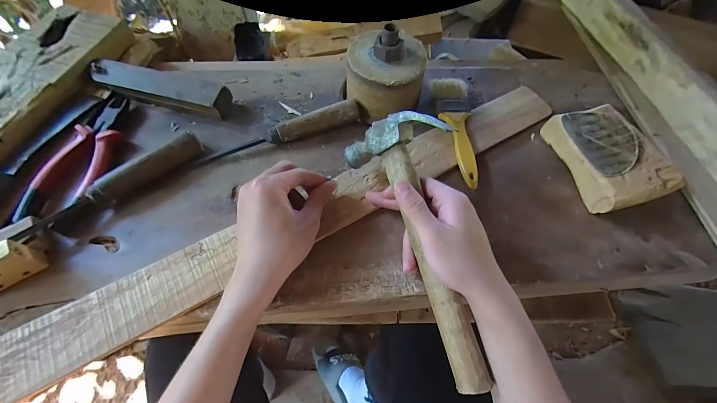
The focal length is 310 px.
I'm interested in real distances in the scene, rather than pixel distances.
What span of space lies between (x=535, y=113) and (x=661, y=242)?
0.707ft

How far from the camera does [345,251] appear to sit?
0.340 m

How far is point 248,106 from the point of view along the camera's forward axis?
0.429 m

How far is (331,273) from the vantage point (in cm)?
32.5

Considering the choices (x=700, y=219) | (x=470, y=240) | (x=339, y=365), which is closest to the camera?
(x=470, y=240)

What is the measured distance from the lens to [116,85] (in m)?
0.419

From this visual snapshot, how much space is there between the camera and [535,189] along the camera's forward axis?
1.244 feet

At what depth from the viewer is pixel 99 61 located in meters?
0.416

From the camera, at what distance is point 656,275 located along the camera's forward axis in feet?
1.125

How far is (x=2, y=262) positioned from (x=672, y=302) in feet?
5.132

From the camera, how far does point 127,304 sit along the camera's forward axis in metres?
0.298

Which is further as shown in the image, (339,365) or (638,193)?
(339,365)

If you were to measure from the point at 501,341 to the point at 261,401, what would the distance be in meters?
0.373

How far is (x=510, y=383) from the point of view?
278 mm

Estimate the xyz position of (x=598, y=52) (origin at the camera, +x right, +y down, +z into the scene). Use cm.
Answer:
(39.2, -24.3, 50.2)

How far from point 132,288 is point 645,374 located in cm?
132.6

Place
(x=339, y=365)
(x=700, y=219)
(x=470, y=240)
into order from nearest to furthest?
(x=470, y=240)
(x=700, y=219)
(x=339, y=365)

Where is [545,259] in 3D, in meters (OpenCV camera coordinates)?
(0.206, 0.064, 0.338)

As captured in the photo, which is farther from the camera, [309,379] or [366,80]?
[309,379]

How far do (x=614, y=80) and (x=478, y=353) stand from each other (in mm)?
467

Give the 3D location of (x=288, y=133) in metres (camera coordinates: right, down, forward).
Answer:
(-0.089, -0.086, 0.389)

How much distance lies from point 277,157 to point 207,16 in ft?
1.487
